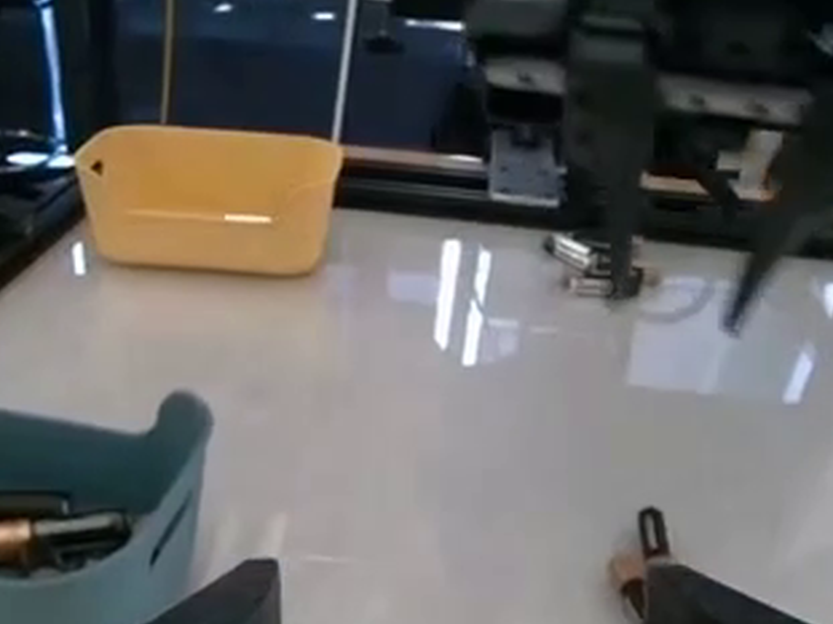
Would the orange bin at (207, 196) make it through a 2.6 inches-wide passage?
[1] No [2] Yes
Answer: 1
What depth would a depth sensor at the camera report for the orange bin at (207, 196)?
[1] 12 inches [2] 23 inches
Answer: 2
